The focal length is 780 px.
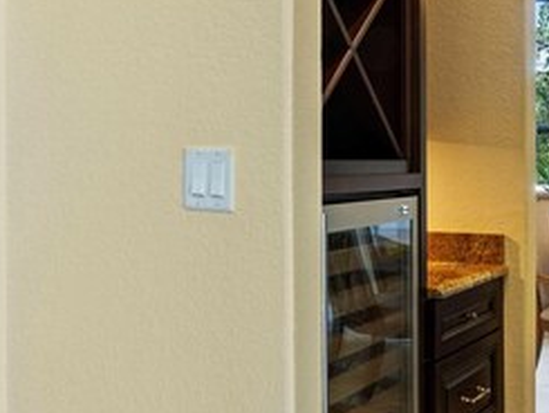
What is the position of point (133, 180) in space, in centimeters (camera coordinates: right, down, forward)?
(-29, -5, 160)

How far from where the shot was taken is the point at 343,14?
2153 mm

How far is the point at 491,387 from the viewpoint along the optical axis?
8.17 feet

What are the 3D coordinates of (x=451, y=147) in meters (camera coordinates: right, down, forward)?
(0.59, -0.20, 2.62)

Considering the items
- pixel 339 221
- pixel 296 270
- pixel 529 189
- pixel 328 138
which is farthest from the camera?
pixel 529 189

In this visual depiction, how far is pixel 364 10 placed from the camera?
82.3 inches

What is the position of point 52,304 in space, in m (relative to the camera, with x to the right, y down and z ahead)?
(-0.49, 0.21, 1.74)

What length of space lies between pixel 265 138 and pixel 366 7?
820 millimetres

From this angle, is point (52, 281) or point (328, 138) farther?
point (328, 138)

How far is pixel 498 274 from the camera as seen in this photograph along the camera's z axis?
2496mm

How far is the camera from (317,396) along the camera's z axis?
1.49m

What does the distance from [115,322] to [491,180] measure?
141 centimetres

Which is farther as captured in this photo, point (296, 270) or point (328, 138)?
point (328, 138)

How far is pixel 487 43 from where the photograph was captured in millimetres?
2540

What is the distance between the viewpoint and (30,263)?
5.78 ft

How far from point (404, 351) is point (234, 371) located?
0.68m

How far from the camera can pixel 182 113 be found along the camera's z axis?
1531 mm

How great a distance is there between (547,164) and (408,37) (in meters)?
4.17

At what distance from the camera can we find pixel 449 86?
2.62 meters

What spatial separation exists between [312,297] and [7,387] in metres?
0.80

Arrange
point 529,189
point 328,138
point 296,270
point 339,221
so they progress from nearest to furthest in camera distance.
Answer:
point 296,270
point 339,221
point 328,138
point 529,189

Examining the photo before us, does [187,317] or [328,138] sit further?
[328,138]

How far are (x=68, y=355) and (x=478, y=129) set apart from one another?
4.98 feet
